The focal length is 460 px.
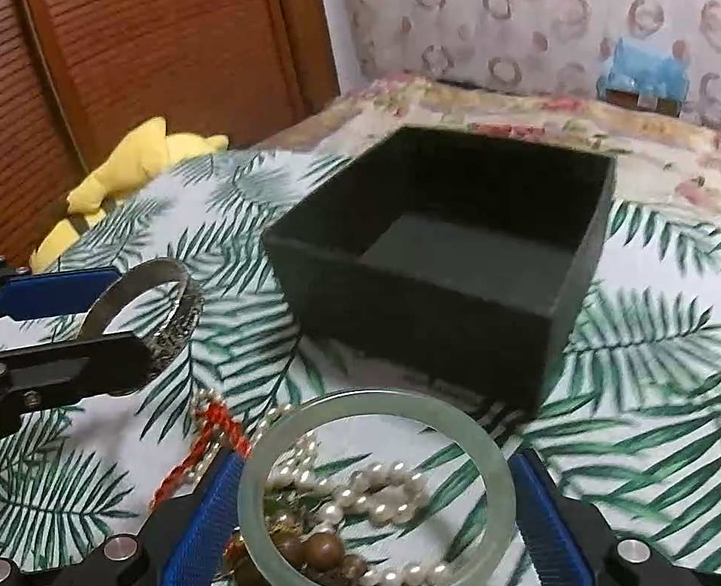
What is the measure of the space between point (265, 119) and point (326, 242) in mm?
1191

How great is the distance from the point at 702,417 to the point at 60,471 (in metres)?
0.305

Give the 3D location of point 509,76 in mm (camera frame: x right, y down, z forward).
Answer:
(659, -1002, 1864)

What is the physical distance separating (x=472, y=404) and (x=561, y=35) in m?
2.004

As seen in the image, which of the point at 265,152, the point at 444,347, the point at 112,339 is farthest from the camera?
the point at 265,152

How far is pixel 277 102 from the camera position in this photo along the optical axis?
1.308m

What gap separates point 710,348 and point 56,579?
251 millimetres

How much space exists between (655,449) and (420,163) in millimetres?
202

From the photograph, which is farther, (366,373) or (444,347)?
(366,373)

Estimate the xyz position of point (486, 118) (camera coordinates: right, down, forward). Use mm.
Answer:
(341, -492, 1188)

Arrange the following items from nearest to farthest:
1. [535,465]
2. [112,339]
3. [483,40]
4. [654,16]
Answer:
1. [535,465]
2. [112,339]
3. [654,16]
4. [483,40]

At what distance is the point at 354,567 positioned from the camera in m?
0.119

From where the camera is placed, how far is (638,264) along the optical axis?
0.223 meters

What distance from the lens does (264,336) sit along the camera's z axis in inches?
9.27

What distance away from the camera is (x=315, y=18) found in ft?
6.612

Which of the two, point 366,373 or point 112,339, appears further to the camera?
point 366,373

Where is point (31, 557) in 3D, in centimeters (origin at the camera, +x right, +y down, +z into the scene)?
(-16.2, 12.1, 15.2)

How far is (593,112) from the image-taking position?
1117 millimetres

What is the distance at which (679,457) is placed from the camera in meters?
0.138

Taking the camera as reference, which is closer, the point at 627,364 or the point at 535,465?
the point at 535,465

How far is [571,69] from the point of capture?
1682 mm

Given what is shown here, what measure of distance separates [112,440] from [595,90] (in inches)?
82.68

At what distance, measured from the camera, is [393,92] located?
134.7cm
